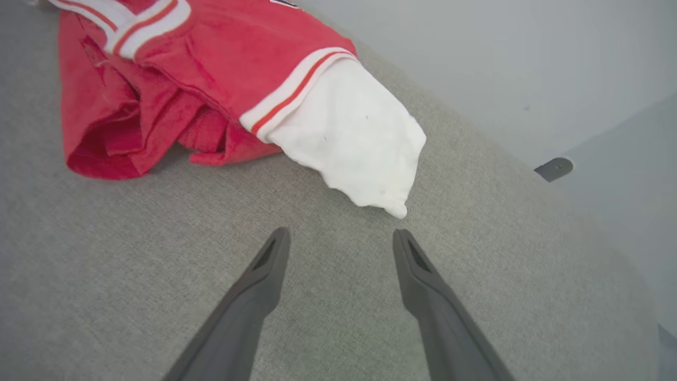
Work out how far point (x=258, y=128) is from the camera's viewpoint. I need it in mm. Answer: 140 millimeters
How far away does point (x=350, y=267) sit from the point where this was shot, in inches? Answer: 7.3 inches
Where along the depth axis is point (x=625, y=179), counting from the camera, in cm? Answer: 44.3 centimeters
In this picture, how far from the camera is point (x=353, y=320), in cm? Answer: 17.5 centimeters
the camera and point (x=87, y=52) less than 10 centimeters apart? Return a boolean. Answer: false
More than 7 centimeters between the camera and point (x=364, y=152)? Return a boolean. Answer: true
